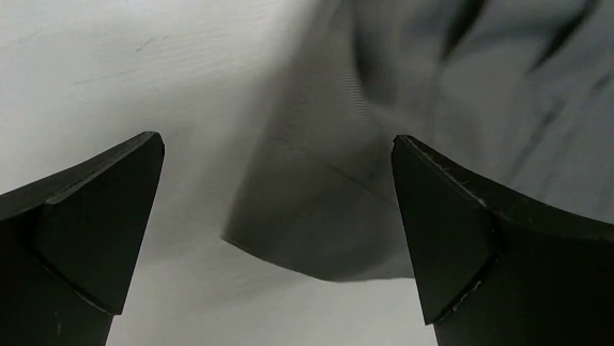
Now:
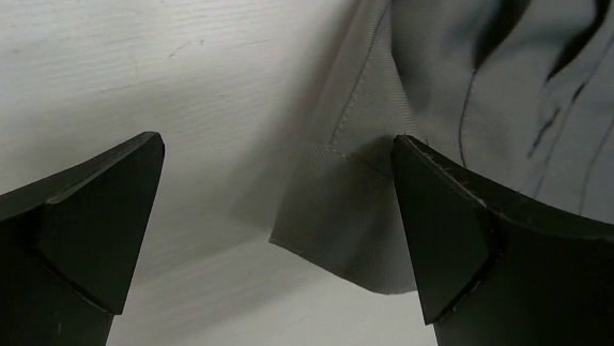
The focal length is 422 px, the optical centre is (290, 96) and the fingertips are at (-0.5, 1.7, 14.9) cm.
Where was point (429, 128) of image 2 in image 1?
[396, 123]
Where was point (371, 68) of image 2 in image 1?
[325, 62]
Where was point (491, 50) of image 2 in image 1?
[457, 42]
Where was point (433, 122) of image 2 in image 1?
[400, 117]
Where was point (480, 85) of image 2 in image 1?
[449, 78]
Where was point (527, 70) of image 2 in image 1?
[506, 61]
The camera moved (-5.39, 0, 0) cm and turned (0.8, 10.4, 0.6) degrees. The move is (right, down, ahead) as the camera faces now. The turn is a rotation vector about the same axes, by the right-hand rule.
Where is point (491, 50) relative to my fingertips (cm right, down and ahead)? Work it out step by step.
Match in image 1: (457, 42)
Lens distortion: small
Without the rotation = (457, 42) rotated by (-0.8, -10.4, -0.6) degrees = (373, 49)
Parallax in x = 373 − 491 = -118 px
Pixels from centre = 373 − 290 = 83 px
Depth = (focal length × move right − pixels from centre × move ahead) ÷ parallax = (422 × (-5.39) − 83 × 0) ÷ (-118) = (-2274.58 − 0) ÷ (-118) = -2274.58 ÷ (-118) = 19.3 cm
Right of the camera = (x − centre x) × depth ÷ focal length = (491 − 290) × 19.3 ÷ 422 = 9.2 cm
Down from the camera = (y − centre y) × depth ÷ focal length = (50 − 96) × 19.3 ÷ 422 = -2.1 cm
From the fingertips = (right, down, depth) − fingertips = (9.2, -2.1, 19.3) − (-0.5, 1.7, 14.9) = (9.7, -3.8, 4.4) cm
Between the fingers? no
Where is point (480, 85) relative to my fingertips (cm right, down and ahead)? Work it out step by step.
Match in image 1: (449, 78)
Lens distortion: small
Without the rotation = (449, 78) rotated by (-0.8, -10.4, -0.6) degrees = (366, 83)
Parallax in x = 366 − 480 = -114 px
Pixels from centre = 366 − 290 = 76 px
Depth = (focal length × move right − pixels from centre × move ahead) ÷ parallax = (422 × (-5.39) − 76 × 0) ÷ (-114) = (-2274.58 − 0) ÷ (-114) = -2274.58 ÷ (-114) = 20.0 cm
Right of the camera = (x − centre x) × depth ÷ focal length = (480 − 290) × 20.0 ÷ 422 = 9.0 cm
Down from the camera = (y − centre y) × depth ÷ focal length = (85 − 96) × 20.0 ÷ 422 = -0.5 cm
From the fingertips = (right, down, depth) − fingertips = (9.0, -0.5, 20.0) − (-0.5, 1.7, 14.9) = (9.5, -2.2, 5.1) cm
Between the fingers? no
